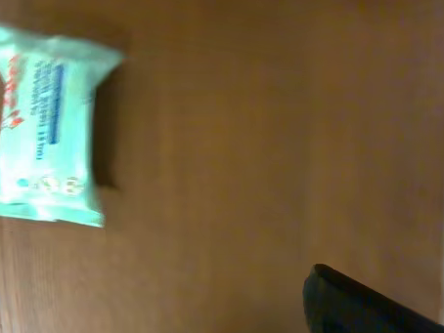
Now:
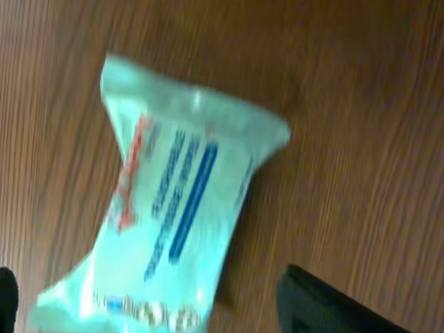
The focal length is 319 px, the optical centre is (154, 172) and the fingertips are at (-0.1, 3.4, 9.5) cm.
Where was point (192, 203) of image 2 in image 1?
[57, 103]
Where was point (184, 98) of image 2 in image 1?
[45, 42]
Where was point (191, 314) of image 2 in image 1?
[76, 178]
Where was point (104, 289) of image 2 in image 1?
[12, 173]
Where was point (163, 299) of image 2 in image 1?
[53, 169]
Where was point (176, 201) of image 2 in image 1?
[44, 102]
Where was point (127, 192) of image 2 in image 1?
[12, 102]
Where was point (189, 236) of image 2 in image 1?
[59, 124]
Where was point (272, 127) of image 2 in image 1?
[108, 53]
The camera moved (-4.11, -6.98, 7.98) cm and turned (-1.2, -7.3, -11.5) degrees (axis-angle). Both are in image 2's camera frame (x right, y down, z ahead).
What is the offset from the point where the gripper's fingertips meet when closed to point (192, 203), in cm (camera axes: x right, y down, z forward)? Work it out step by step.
Match in image 1: (57, 103)
Lens distortion: small
Without the rotation = (57, 103) rotated by (1.2, 7.3, 11.5) degrees = (115, 84)
Shift in y = 84 - 203 = -119 px
Pixels from centre = 84 - 172 = -88 px
Depth = (focal length · move down - pixels from centre · move ahead) / shift = (319 · (-6.98) - (-88) · 7.98) / (-119) = (-2226.62 - (-702.24)) / (-119) = -1524.38 / (-119) = 12.8 cm
Right of the camera = (x - centre x) · depth / focal length = (192 - 154) · 12.8 / 319 = 1.5 cm
Down from the camera = (y - centre y) · depth / focal length = (203 - 172) · 12.8 / 319 = 1.2 cm
From the fingertips = (right, down, depth) - fingertips = (1.5, 1.2, 12.8) - (-0.1, 3.4, 9.5) = (1.6, -2.2, 3.3) cm
Between the fingers? no
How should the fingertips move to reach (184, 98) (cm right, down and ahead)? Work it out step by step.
Match in image 1: (45, 42)
Lens distortion: small
Without the rotation = (45, 42) rotated by (1.2, 7.3, 11.5) degrees = (115, 23)
Shift in y = 23 - 98 = -75 px
Pixels from centre = 23 - 172 = -149 px
Depth = (focal length · move down - pixels from centre · move ahead) / shift = (319 · (-6.98) - (-149) · 7.98) / (-75) = (-2226.62 - (-1189.02)) / (-75) = -1037.6 / (-75) = 13.8 cm
Right of the camera = (x - centre x) · depth / focal length = (184 - 154) · 13.8 / 319 = 1.3 cm
Down from the camera = (y - centre y) · depth / focal length = (98 - 172) · 13.8 / 319 = -3.2 cm
From the fingertips = (right, down, depth) - fingertips = (1.3, -3.2, 13.8) - (-0.1, 3.4, 9.5) = (1.4, -6.6, 4.3) cm
Between the fingers? no
